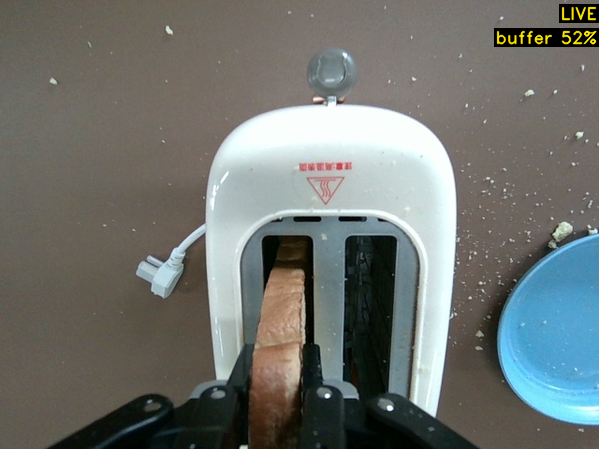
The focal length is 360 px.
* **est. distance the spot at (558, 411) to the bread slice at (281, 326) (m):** 0.36
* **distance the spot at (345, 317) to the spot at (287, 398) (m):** 0.08
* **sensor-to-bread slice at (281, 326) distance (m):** 0.15
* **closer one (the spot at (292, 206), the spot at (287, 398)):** spot at (287, 398)
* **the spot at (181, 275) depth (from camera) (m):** 0.36
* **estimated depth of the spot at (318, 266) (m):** 0.18
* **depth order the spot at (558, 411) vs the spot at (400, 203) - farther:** spot at (558, 411)
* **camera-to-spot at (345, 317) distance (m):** 0.20
